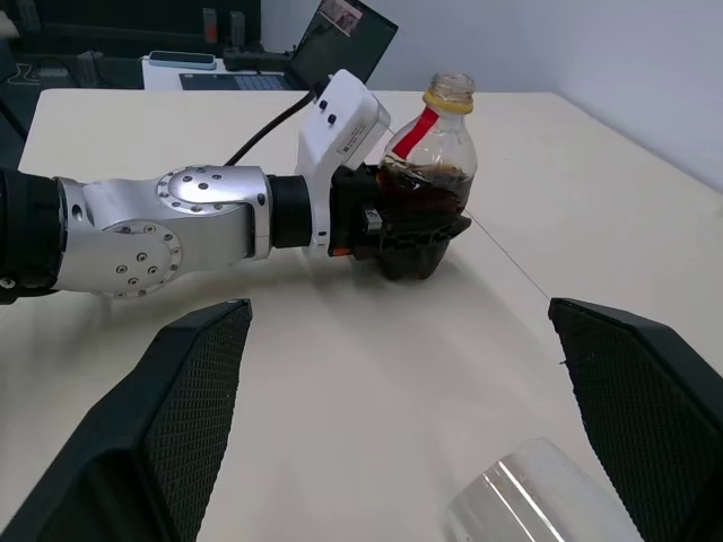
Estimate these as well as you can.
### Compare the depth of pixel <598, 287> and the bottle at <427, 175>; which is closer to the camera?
the bottle at <427, 175>

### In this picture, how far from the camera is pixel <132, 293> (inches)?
about 10.1 in

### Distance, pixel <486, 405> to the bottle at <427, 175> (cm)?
about 15.0 cm

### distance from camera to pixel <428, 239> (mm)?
about 316 mm

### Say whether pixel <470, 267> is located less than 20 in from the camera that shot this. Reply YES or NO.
YES

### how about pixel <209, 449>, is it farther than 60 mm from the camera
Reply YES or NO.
YES

